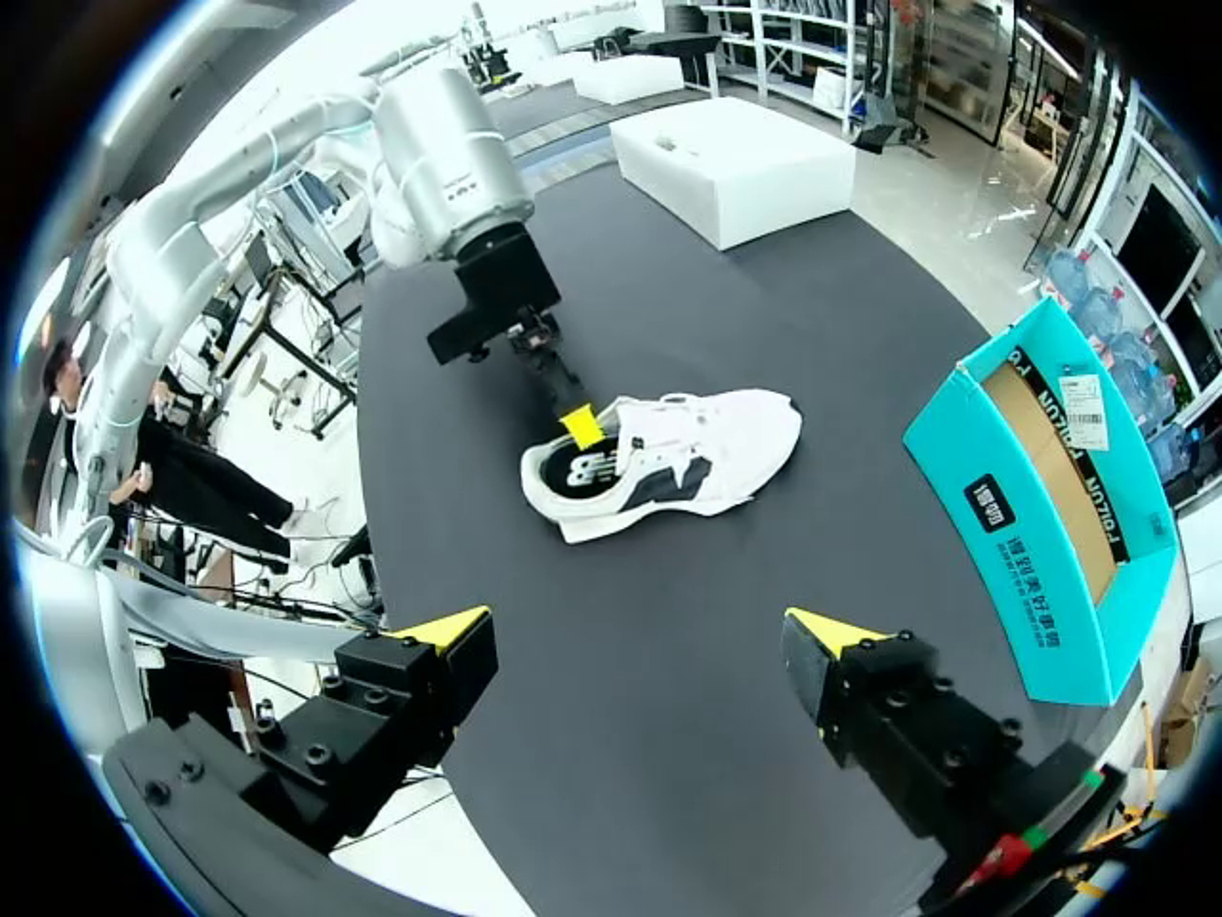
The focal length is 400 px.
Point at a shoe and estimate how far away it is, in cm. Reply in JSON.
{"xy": [690, 453], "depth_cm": 36.8}
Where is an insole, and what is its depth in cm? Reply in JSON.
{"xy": [575, 472], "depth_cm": 39.0}
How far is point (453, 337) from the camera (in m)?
0.269
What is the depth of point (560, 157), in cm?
82.1
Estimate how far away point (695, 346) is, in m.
0.499
